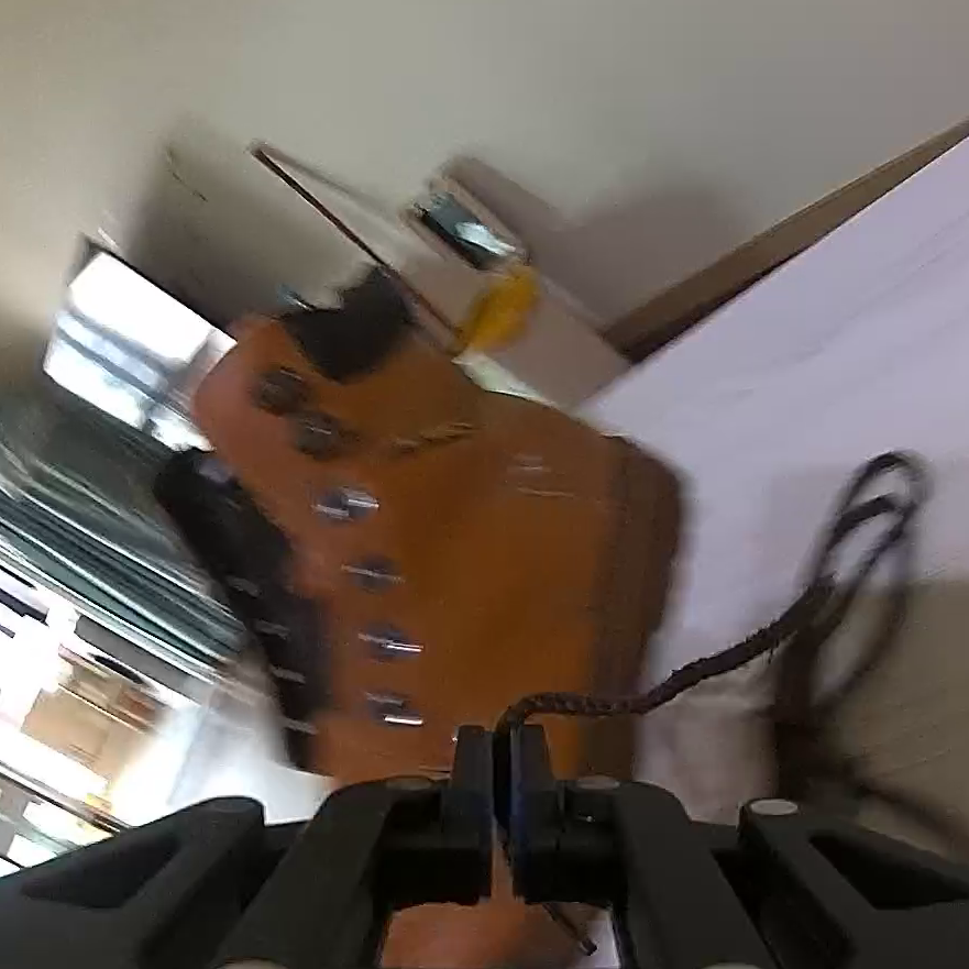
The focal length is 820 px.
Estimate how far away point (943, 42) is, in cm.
102.2
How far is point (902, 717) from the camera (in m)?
0.170
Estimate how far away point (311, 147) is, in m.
1.708
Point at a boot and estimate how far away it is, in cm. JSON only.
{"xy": [431, 549], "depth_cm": 23.8}
